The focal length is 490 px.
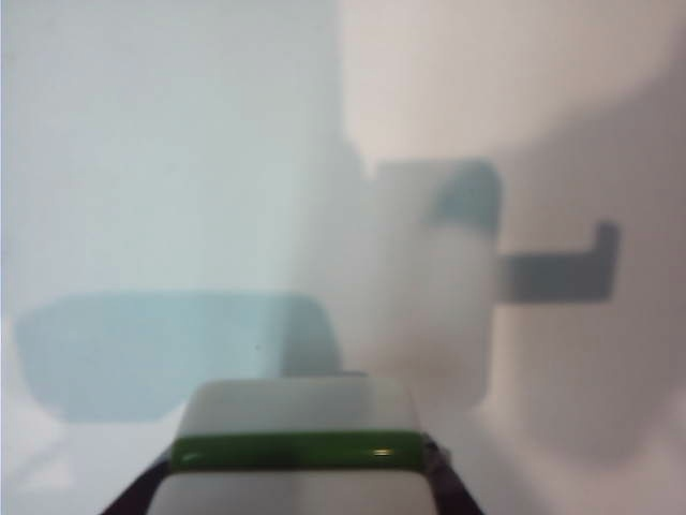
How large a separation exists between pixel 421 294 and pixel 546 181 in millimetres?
40

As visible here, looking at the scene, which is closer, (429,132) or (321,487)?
(321,487)

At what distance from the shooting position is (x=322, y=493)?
0.250 feet

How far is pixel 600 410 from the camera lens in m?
0.135

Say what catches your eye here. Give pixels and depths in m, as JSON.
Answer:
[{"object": "tile", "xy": [301, 414], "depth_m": 0.090}]

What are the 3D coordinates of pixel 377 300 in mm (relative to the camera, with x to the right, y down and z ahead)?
(7, 11, 124)

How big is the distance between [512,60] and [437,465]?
0.283ft

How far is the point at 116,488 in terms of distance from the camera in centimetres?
13.5

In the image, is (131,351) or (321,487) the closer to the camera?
(321,487)

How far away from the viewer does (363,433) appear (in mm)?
84

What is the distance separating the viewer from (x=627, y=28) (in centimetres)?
10.8

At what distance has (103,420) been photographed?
0.129 metres

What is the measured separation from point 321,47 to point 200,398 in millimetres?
78

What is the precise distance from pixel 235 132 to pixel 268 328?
0.160 feet

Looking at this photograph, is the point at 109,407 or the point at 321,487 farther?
the point at 109,407

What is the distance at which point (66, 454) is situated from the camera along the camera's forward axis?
0.132 meters

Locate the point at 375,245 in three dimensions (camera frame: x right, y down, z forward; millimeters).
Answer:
(6, -3, 119)

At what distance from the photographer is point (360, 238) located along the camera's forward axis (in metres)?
0.119
